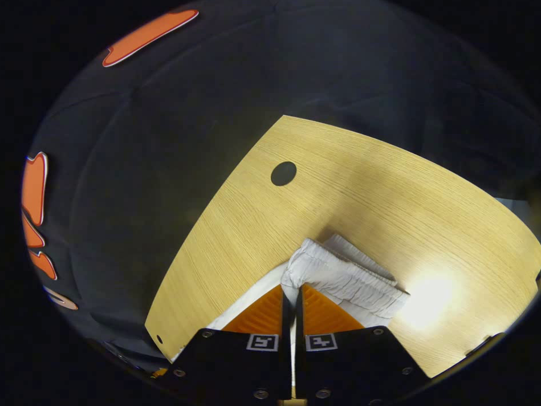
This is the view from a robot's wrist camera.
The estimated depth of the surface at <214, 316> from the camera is 271 millimetres.
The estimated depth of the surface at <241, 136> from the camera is 349 millimetres.
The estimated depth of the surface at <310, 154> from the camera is 315 millimetres.
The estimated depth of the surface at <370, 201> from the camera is 219 millimetres.
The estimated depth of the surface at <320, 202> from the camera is 262 millimetres.
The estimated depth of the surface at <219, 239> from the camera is 348 millimetres.
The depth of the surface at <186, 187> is 335 millimetres.
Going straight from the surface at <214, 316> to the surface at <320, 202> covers 306 millimetres.
